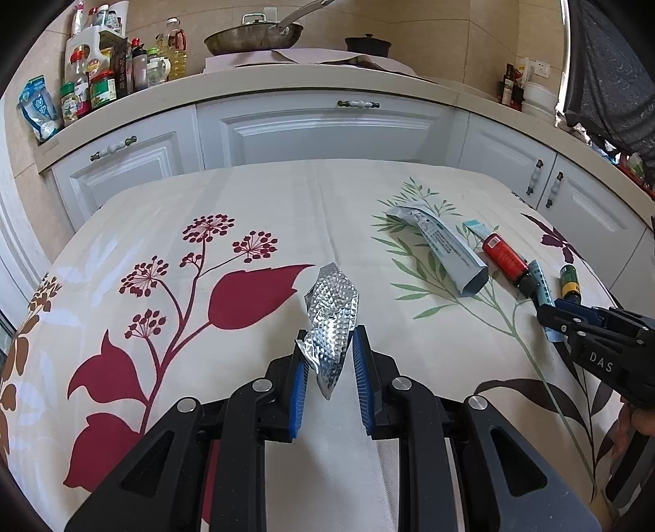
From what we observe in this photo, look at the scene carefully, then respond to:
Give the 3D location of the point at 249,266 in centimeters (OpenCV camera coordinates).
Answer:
(-6.5, -0.7, 19.3)

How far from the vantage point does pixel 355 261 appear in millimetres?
201

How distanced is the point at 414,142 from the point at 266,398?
2.729 feet

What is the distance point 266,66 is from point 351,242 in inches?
18.19

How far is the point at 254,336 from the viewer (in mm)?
148

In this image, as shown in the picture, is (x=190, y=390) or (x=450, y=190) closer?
(x=190, y=390)

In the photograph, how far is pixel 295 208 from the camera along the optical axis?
259mm

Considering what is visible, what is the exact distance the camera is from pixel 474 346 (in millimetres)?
146

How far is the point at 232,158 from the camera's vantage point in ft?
1.66

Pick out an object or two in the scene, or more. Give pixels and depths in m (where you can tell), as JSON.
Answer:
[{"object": "crumpled silver foil wrapper", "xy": [334, 319], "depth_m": 0.112}, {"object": "flowered tablecloth", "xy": [204, 204], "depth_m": 0.268}, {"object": "pan", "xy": [254, 37]}]

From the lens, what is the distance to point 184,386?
11.8 cm

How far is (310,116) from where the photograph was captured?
516 millimetres

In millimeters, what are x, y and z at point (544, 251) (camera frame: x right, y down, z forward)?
(277, -31, 239)

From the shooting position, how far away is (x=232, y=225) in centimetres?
23.4

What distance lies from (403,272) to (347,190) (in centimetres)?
15.0

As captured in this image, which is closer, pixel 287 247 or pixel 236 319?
pixel 236 319

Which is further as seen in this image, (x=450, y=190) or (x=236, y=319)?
(x=450, y=190)

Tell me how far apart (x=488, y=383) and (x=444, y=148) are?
34.82 inches
